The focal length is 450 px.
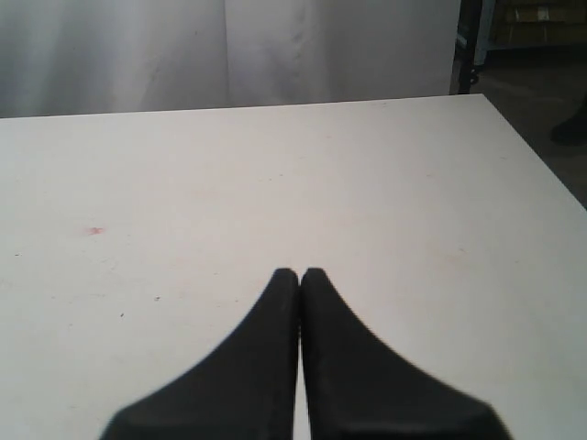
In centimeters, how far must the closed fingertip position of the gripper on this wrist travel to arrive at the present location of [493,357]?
24.1

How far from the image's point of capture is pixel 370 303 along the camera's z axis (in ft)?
1.149

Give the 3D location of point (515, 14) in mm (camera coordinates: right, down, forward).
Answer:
(1132, -950, 2322)

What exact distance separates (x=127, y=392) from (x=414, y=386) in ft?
0.937

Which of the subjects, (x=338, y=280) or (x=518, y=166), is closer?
(x=338, y=280)

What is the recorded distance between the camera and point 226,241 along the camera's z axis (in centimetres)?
42.1

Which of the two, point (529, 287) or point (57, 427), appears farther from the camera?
point (529, 287)

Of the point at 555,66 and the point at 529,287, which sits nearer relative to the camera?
the point at 529,287

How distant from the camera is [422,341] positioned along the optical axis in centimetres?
32.0

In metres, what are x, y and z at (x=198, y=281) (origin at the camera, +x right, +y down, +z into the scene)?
(-0.079, 0.068, 0.380)

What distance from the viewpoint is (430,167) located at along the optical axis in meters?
0.509

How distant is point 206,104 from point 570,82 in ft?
7.014

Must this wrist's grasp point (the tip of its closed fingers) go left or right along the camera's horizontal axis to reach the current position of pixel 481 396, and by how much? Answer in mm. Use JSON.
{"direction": "right", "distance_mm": 117}

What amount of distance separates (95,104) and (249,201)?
0.534 metres

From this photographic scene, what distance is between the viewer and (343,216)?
0.443m

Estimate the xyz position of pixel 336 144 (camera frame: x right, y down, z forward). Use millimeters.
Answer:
(55, -71, 566)

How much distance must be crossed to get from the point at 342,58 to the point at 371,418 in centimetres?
81.7

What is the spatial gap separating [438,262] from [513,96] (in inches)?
81.92

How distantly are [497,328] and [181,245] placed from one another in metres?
0.272

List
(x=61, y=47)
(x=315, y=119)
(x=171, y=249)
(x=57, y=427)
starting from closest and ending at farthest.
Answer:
(x=57, y=427) < (x=171, y=249) < (x=315, y=119) < (x=61, y=47)

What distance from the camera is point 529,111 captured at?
6.661 feet

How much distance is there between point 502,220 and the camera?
426 mm

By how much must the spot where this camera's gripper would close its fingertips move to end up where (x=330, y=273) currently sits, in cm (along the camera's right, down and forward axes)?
(3.0, 2.8, 25.9)

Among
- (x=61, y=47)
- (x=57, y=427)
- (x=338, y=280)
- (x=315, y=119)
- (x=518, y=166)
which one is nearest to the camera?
(x=57, y=427)

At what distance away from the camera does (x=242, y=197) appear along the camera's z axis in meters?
0.480

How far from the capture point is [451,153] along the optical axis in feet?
1.742

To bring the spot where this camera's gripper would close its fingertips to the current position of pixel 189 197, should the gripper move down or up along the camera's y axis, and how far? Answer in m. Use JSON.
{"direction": "up", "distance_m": 0.037}
